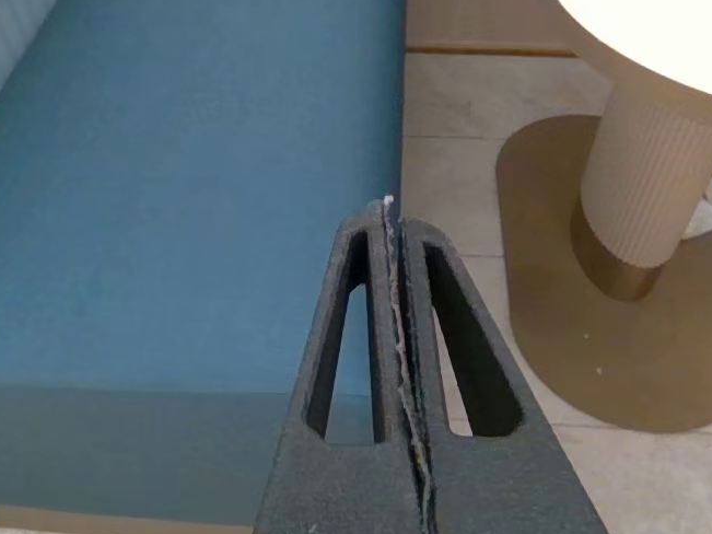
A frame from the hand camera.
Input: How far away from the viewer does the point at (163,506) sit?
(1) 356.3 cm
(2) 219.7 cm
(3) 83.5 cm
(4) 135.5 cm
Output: (3)
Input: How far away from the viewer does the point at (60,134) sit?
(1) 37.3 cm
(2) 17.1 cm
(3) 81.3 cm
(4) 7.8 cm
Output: (3)
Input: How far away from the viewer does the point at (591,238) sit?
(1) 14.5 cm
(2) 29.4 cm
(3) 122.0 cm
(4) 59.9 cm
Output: (3)
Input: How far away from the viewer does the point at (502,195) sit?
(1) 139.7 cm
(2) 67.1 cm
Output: (1)
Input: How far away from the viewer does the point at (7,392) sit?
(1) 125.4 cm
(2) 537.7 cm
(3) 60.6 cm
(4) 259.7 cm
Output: (3)
